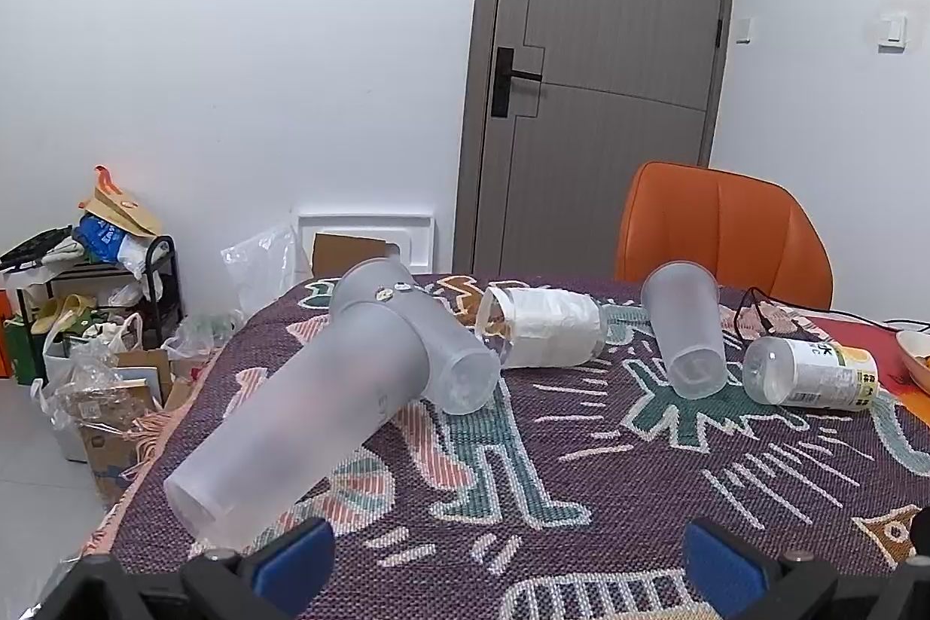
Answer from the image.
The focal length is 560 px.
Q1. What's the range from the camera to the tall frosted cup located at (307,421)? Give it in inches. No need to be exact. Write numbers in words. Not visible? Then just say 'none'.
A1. Twelve inches.

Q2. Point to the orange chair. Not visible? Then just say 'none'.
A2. (725,236)

